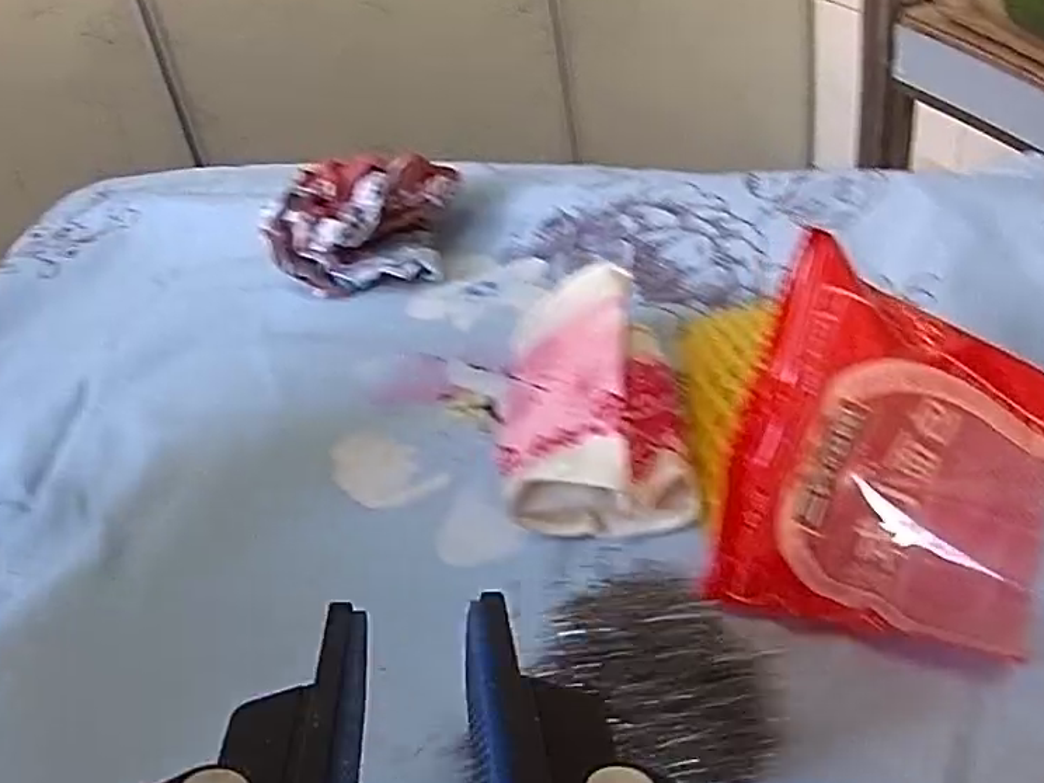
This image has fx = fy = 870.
Looking at the crumpled wrapper, how wide is it in m?
=> 0.067
The steel wool ball at pixel (656, 692) and the pink paper cup at pixel (578, 418): distance in m?
=> 0.072
Depth of the crumpled wrapper from the viewer in m?
=> 0.311
which one is more distant the red snack bag or the steel wool ball
=> steel wool ball
what depth is the pink paper cup at
(Unit: m)
=> 0.219
